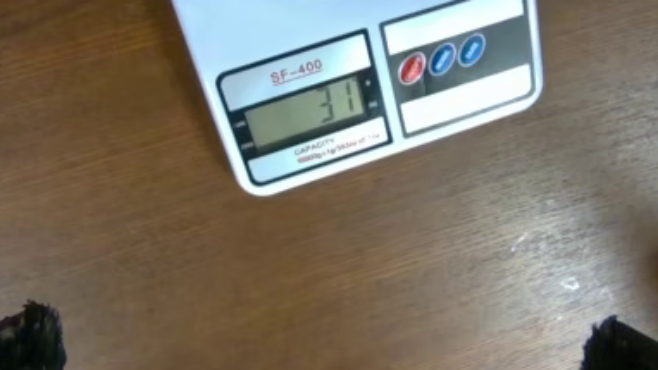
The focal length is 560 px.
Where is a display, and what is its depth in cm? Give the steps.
Position in the image: (326, 105)
Opposite edges: (251, 130), (358, 96)
Apparent size = sqrt((358 - 251)^2 + (130 - 96)^2) = 112 px
Real size: about 5.0 cm
Depth = focal length * real size / apparent size = 560 * 5.0 / 112 = 25.0 cm
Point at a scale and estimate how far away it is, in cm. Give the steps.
Position in the image: (364, 54)
Opposite edges: (180, 17), (534, 6)
Apparent size = sqrt((534 - 180)^2 + (17 - 6)^2) = 354 px
Real size: about 15.5 cm
Depth = focal length * real size / apparent size = 560 * 15.5 / 354 = 24.5 cm
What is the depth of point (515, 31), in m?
0.255
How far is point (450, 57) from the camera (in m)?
0.253
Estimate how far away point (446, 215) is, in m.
0.296
